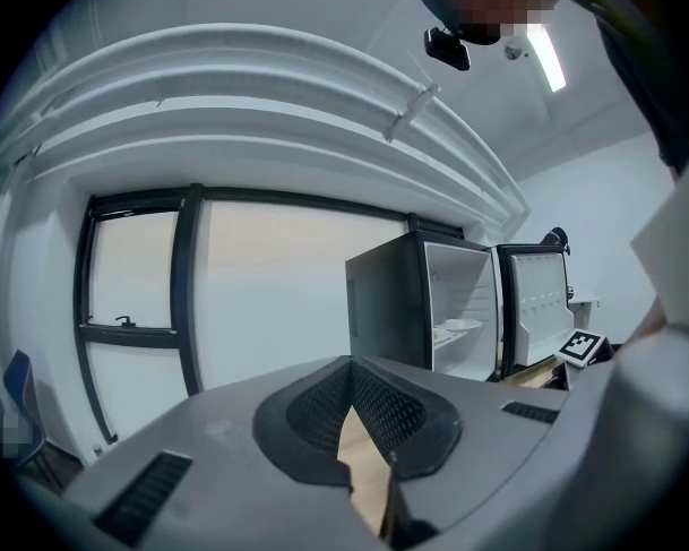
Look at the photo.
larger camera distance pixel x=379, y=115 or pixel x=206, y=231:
Pixel x=206, y=231
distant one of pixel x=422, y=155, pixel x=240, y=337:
Pixel x=422, y=155
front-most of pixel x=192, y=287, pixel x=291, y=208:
Pixel x=192, y=287
